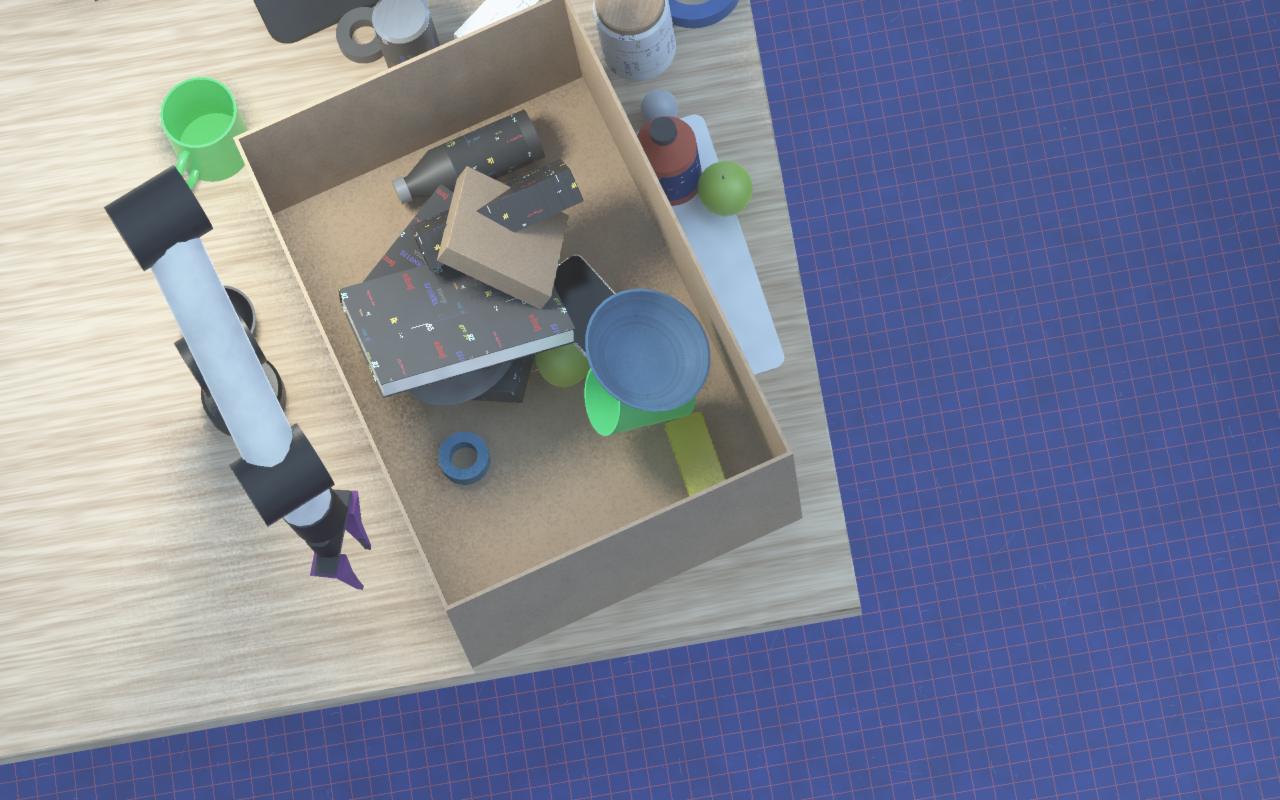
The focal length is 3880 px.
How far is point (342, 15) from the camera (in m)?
4.532
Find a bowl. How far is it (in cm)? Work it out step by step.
Location: (647, 350)
Edge pixels: (586, 350), (709, 350)
Span in the image = 709 - 586 = 123 px
True span: about 13.7 cm
Distance from the camera = focal length * true span / span in the image = 3880 * 13.7 / 123 = 432.2 cm
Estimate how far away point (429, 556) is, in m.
4.305
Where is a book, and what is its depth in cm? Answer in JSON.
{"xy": [445, 326], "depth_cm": 423.7}
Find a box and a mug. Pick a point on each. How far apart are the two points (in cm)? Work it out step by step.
Box: pixel (499, 247), depth: about 423.5 cm
Mug: pixel (203, 129), depth: about 450.4 cm
Gap in the image plane: about 38.3 cm
Depth gap = 450.4 - 423.5 = 26.9 cm
Total distance = sqrt(gap in the image plane^2 + depth gap^2) = sqrt(38.3^2 + 26.9^2) = 46.8 cm
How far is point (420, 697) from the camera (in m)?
5.115
